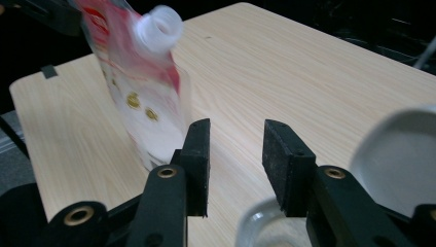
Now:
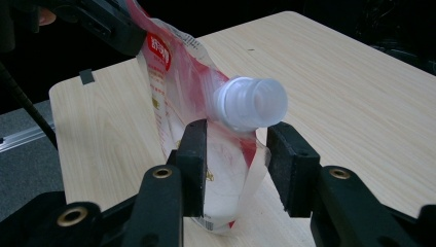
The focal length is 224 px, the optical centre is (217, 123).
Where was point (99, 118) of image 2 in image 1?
[64, 107]
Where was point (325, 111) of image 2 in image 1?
[274, 83]
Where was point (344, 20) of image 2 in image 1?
[302, 12]
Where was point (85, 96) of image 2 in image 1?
[49, 88]
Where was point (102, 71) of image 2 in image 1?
[64, 65]
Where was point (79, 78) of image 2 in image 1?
[41, 74]
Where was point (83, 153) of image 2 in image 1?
[51, 138]
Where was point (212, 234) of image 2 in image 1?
hidden
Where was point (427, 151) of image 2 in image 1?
[356, 107]
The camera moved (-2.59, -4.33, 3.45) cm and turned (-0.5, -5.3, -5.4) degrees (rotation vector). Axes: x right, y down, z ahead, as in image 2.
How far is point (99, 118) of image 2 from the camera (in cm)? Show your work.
Same point in image 1: (64, 107)
Lens distortion: small
Corrected for the turn = (64, 107) rotated by (0.5, 5.3, 5.4) degrees = (95, 93)
Disparity in y = 93 - 118 = -25 px
Pixels from centre = 93 - 123 = -30 px
Depth = (focal length × move down - pixels from centre × move ahead) / disparity = (224 × (-4.33) - (-30) × 3.45) / (-25) = (-969.92 - (-103.5)) / (-25) = -866.42 / (-25) = 34.7 cm
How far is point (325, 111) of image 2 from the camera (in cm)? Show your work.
Same point in image 1: (274, 83)
Lens distortion: small
Corrected for the turn = (274, 83) rotated by (0.5, 5.3, 5.4) degrees = (301, 86)
Disparity in y = 86 - 111 = -25 px
Pixels from centre = 86 - 123 = -37 px
Depth = (focal length × move down - pixels from centre × move ahead) / disparity = (224 × (-4.33) - (-37) × 3.45) / (-25) = (-969.92 - (-127.65)) / (-25) = -842.27 / (-25) = 33.7 cm
